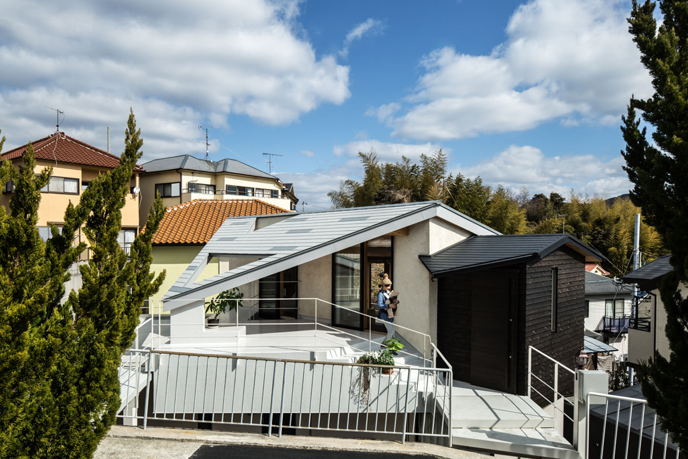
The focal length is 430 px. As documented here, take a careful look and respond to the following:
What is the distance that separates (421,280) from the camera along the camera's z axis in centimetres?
1040

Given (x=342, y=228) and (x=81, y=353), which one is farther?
(x=342, y=228)

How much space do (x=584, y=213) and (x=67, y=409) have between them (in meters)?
43.9

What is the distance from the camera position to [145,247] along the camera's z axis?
4776 mm

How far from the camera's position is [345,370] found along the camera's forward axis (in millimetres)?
8449

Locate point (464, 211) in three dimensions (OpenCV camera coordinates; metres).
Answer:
(7.97, -1.23, 28.34)

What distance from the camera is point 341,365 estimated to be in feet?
25.4

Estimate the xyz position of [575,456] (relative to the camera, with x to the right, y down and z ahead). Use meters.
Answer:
(3.68, 3.60, 6.81)

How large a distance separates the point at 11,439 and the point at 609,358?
24.1 m

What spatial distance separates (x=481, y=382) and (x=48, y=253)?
326 inches

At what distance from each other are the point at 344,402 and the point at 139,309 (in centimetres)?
497

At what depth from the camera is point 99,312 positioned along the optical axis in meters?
4.23

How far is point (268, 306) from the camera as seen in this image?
13.4 meters

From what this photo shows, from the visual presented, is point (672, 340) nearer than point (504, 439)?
Yes

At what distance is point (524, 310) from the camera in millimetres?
8618

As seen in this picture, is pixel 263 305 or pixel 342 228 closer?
pixel 342 228

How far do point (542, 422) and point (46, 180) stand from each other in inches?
324

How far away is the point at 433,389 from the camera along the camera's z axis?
8.44 m

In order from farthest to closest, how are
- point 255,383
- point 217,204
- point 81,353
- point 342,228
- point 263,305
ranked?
point 217,204, point 263,305, point 342,228, point 255,383, point 81,353

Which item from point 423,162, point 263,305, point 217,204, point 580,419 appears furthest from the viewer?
point 423,162

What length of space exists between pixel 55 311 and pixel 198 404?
5172 millimetres

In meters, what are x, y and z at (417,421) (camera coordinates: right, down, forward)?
(1.47, 3.85, 8.61)

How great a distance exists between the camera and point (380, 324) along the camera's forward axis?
38.2 ft
